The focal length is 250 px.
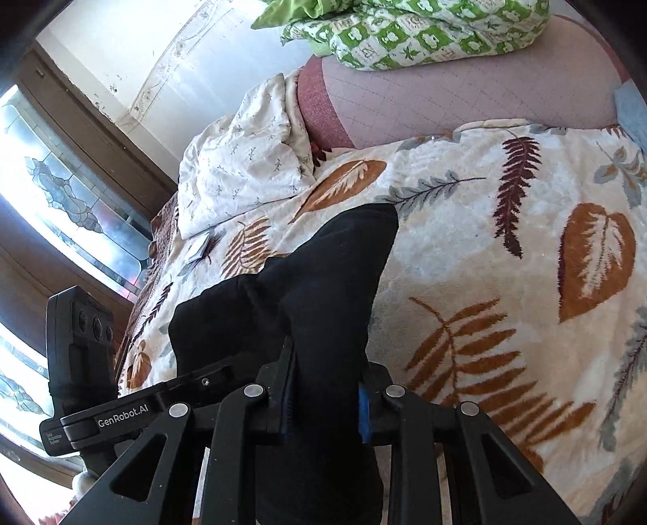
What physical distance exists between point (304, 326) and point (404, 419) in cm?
6.3

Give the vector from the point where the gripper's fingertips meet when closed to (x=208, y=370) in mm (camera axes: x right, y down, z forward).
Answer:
(-72, 22, 11)

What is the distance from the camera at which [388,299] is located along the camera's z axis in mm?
227

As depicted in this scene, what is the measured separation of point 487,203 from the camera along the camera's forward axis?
8.49 inches

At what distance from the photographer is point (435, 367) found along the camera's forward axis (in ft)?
0.565

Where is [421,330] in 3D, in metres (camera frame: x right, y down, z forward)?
(0.086, 0.045, 0.195)

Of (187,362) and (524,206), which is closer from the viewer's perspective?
(187,362)

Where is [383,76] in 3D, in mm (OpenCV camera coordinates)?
(104, -332, 298)

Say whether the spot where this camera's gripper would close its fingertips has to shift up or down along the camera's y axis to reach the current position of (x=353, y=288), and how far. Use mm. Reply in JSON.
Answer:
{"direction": "up", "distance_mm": 32}

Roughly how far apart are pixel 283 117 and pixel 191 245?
37.0 cm

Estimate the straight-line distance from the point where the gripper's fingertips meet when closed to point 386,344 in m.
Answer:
0.097

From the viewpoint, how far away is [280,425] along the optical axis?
6.6 cm

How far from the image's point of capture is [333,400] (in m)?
0.092

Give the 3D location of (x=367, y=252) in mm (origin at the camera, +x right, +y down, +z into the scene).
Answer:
(25, -14, 128)

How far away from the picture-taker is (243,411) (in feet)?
0.221

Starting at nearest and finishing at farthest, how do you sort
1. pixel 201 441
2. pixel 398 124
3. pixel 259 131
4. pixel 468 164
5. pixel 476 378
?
pixel 201 441
pixel 476 378
pixel 468 164
pixel 398 124
pixel 259 131

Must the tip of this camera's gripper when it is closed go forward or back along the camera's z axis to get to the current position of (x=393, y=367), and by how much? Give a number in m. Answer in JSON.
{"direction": "forward", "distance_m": 0.062}

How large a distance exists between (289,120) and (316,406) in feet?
1.667

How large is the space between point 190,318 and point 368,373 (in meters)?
0.136

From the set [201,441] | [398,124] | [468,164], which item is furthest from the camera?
[398,124]

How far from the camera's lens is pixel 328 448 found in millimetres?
84

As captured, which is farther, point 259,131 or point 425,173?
point 259,131

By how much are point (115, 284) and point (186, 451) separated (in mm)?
1111

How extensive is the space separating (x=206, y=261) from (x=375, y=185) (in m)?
0.350

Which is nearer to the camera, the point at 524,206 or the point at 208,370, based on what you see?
the point at 208,370

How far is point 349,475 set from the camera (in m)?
0.079

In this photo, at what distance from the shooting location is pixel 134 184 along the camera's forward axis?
2.742 ft
